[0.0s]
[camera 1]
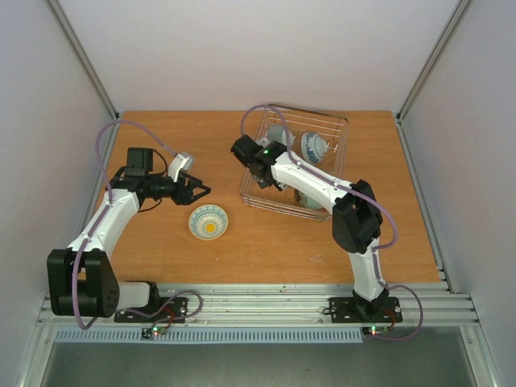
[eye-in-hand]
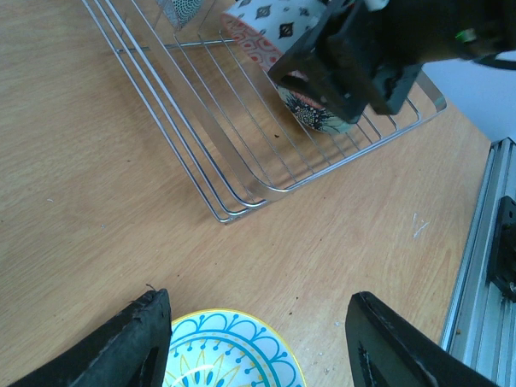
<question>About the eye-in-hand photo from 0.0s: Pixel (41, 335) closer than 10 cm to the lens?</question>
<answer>no</answer>
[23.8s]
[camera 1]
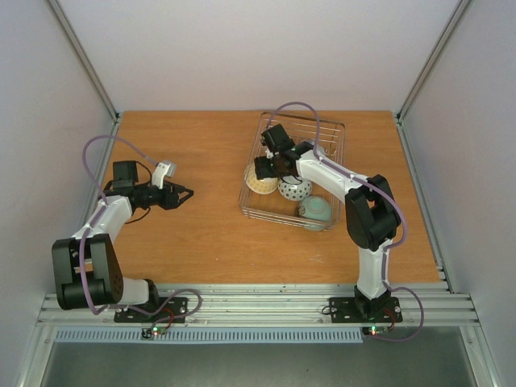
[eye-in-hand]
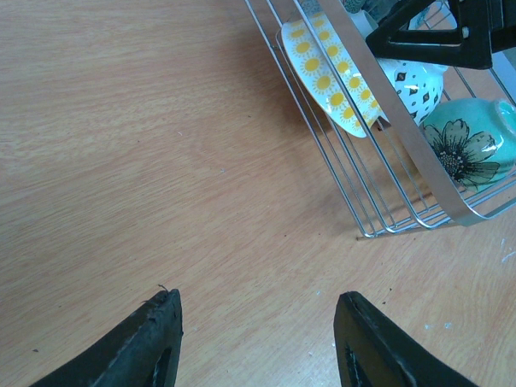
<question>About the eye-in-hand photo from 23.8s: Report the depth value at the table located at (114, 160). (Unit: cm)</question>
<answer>about 22.3 cm</answer>
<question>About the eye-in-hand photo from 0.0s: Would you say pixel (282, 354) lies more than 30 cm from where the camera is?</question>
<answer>no</answer>
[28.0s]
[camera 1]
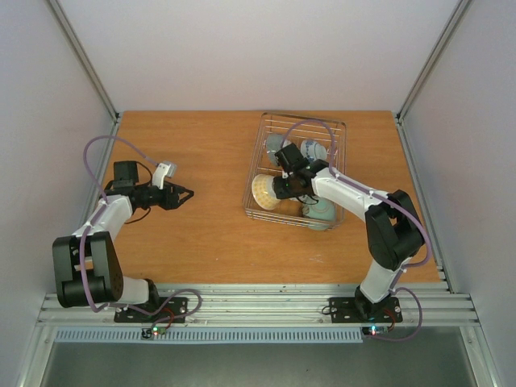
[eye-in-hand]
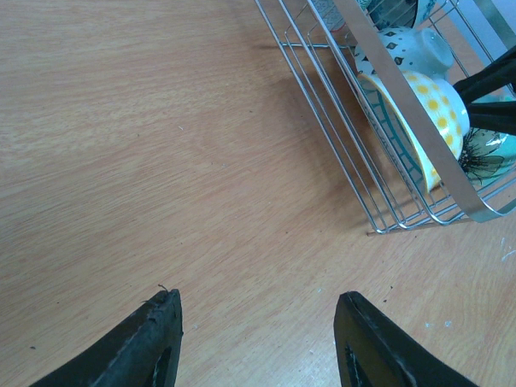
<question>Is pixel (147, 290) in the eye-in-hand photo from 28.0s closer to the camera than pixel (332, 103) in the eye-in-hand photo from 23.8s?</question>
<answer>yes</answer>
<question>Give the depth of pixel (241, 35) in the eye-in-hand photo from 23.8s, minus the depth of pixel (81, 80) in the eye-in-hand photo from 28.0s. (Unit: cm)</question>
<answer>11.1 cm</answer>
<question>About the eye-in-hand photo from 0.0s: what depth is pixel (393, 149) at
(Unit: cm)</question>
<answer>about 49.4 cm</answer>
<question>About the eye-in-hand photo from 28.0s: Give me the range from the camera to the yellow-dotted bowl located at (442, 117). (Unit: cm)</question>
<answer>about 25.9 cm</answer>
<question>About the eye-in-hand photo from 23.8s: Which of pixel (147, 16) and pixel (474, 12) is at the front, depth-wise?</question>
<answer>pixel (474, 12)</answer>
